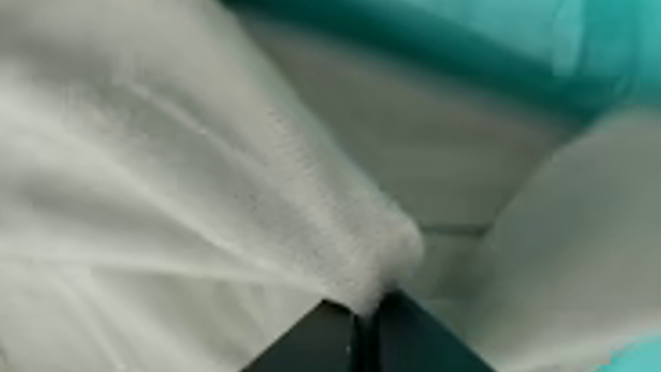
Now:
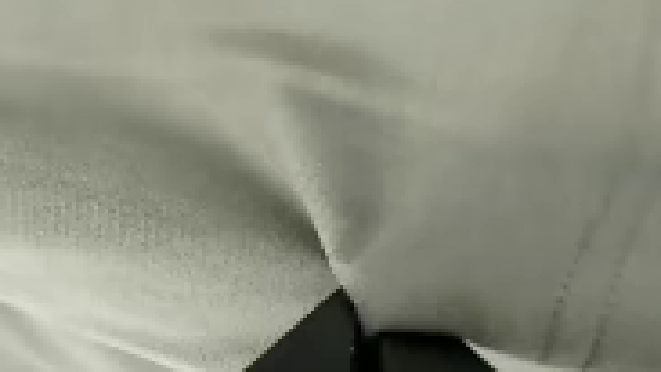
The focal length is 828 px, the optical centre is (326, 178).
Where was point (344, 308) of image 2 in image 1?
on the gripper
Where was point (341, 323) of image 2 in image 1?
on the gripper
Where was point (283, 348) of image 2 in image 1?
on the gripper
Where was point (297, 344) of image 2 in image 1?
on the gripper
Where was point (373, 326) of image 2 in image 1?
on the gripper
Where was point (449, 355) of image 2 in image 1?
on the gripper
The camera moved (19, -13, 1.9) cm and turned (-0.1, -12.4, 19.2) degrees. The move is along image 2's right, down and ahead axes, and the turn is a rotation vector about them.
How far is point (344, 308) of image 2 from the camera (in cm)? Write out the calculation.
Match in image 1: it moves with the camera, so can't triangulate
Depth ≈ 14.8 cm
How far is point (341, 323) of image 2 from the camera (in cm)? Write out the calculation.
Match in image 1: it moves with the camera, so can't triangulate
Depth ≈ 14.1 cm
